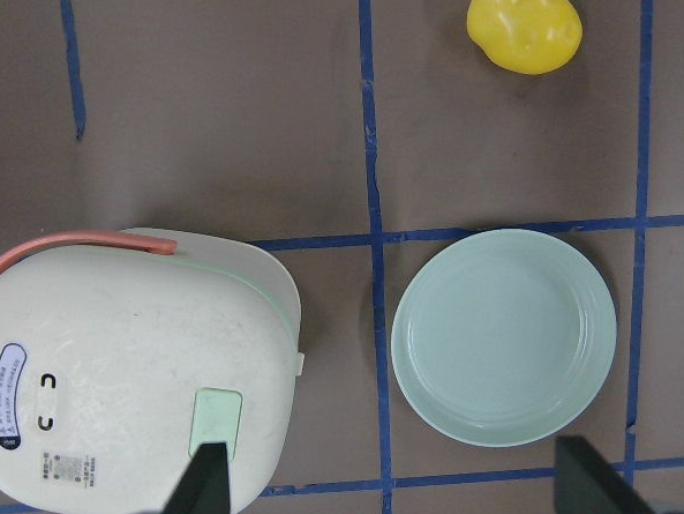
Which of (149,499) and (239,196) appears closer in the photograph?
(149,499)

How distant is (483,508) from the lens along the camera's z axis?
0.522m

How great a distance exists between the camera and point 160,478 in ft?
1.012

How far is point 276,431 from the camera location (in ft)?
1.040

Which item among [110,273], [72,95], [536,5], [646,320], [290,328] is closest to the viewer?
[110,273]

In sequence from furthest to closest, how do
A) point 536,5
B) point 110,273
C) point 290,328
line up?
1. point 536,5
2. point 290,328
3. point 110,273

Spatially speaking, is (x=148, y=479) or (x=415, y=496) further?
(x=415, y=496)

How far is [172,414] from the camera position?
11.89 inches

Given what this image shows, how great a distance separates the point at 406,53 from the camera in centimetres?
44.5

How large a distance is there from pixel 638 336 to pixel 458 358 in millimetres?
172

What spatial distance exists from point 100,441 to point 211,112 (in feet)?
0.894

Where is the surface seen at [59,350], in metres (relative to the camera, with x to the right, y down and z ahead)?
(-0.155, 0.051, 0.295)

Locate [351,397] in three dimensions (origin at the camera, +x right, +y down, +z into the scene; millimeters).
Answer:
(9, 132, 500)

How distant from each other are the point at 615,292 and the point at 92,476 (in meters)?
0.441

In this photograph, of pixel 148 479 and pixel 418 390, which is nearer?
pixel 148 479

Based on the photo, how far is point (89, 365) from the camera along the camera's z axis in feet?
0.973

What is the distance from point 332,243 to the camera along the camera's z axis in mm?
473

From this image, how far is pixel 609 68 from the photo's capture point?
17.65 inches

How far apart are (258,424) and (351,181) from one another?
23.1 cm

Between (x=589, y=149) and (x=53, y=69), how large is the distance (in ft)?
1.513

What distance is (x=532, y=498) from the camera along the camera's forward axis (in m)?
0.521

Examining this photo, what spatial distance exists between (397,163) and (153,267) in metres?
0.236

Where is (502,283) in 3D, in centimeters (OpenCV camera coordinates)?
(14.3, 2.4, 47.3)
